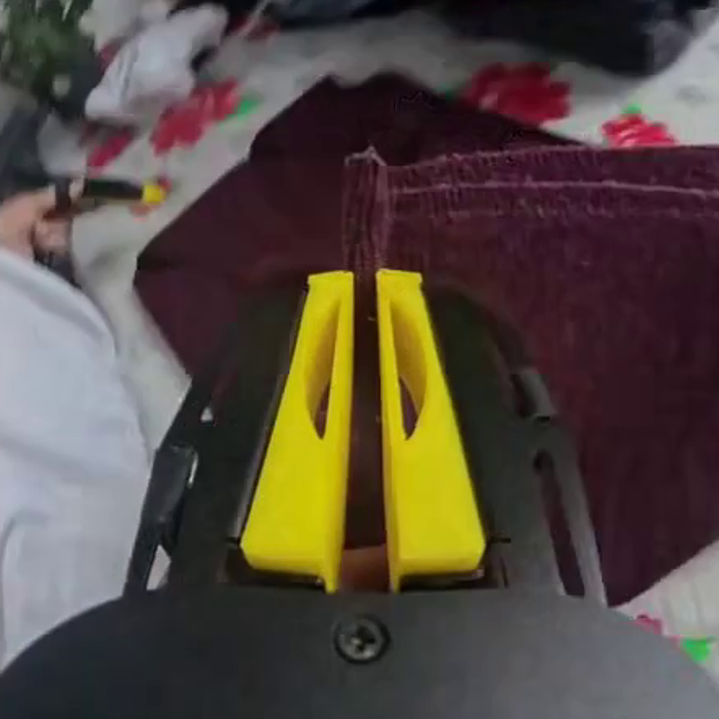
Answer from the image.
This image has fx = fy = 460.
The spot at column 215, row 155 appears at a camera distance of 686mm.
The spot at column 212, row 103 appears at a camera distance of 779mm.
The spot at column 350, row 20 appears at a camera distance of 765mm.
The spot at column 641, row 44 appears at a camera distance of 463mm.
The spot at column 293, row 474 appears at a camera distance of 74mm.
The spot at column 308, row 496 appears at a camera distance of 71mm.
